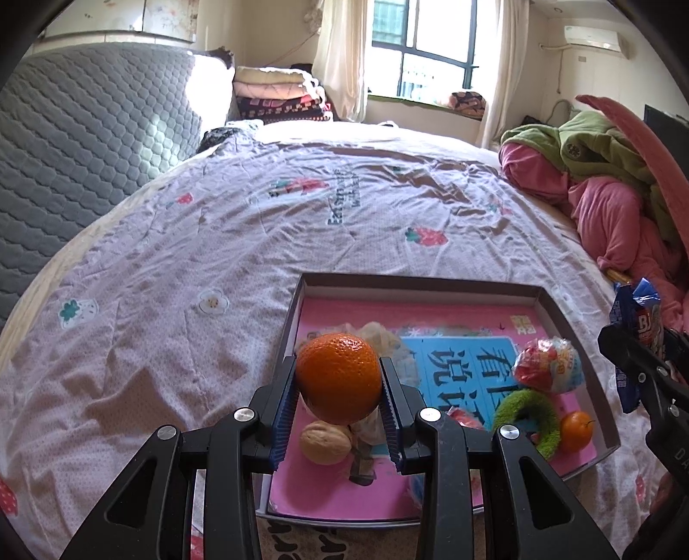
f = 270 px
Query: Need depth of the round orange fruit at pixel x=339, y=377 from the camera. [centimetres] Reply in plain English.
Result: Approximately 9.4 cm.
Query: I need to know which of the strawberry-print lilac bedsheet at pixel x=215, y=241 and pixel x=231, y=338 is farther from the camera. Reply in plain English.
Result: The more distant is the strawberry-print lilac bedsheet at pixel x=215, y=241.
Query: How much greater is the camera distance to the pink printed floor at pixel x=430, y=315 than to the tan walnut at pixel x=325, y=443 in centimetres? Reply in plain English.
Result: Just about 12.1 cm.
Query: please estimate depth for pixel x=429, y=124
[centimetres] Reply in plain English.
Result: Pixel x=429, y=124 sits about 220.8 cm away.
